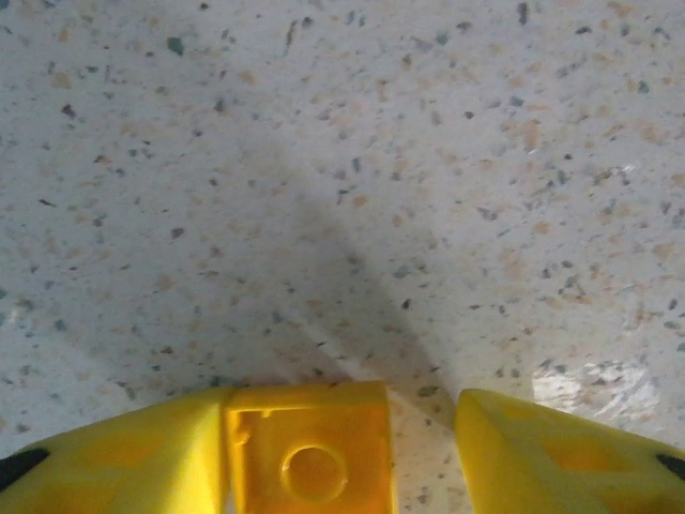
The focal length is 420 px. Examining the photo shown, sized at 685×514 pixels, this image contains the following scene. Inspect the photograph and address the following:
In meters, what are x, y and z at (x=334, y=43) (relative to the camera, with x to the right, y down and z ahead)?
(-0.002, -0.045, 0.087)

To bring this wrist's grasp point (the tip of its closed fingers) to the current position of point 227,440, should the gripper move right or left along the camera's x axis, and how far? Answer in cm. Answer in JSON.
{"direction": "left", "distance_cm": 2.4}

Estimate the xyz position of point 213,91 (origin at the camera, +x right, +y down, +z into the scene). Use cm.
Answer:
(-2.8, -3.5, 8.9)

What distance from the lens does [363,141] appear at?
88 mm

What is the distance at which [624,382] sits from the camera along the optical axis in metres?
0.09

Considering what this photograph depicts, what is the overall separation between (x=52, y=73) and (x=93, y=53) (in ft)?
0.03

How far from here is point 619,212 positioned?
8.7 cm

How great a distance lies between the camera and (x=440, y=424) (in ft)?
0.30

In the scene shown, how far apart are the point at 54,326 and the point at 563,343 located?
114mm

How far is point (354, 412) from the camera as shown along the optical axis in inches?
3.16

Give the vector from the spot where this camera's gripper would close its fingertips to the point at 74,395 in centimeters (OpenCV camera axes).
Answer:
(-6.4, -0.2, 0.3)

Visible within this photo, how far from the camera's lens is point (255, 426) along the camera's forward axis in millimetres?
83

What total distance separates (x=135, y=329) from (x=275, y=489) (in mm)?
46

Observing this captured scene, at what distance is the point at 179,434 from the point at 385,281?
0.161ft

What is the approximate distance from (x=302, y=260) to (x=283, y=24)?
5.0cm

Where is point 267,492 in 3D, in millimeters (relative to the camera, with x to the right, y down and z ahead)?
(-15, 48, 84)

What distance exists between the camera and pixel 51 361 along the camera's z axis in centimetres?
9.5

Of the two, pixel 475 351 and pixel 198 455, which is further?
pixel 475 351

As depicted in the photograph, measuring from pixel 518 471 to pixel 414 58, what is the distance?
78mm

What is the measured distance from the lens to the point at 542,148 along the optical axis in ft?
0.28

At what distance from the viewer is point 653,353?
89 mm

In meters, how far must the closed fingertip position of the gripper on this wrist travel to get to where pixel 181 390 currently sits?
0.04

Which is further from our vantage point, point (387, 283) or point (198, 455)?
point (387, 283)
